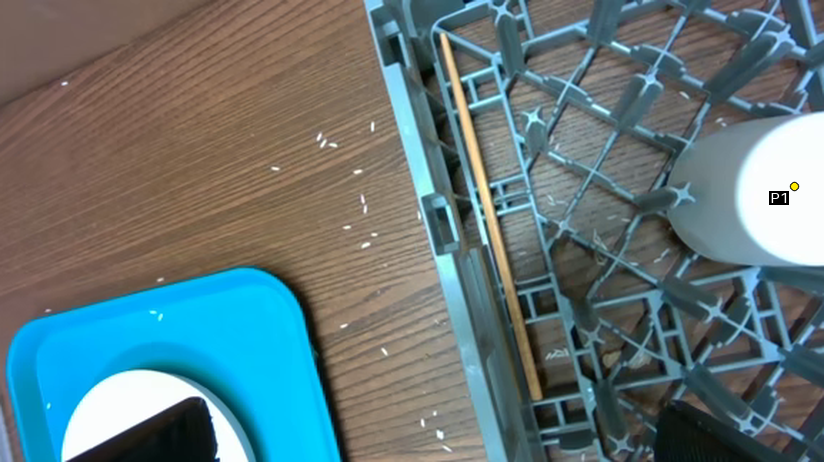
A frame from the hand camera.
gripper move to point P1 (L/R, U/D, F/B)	133 mm right, 24 mm up, 94 mm forward.
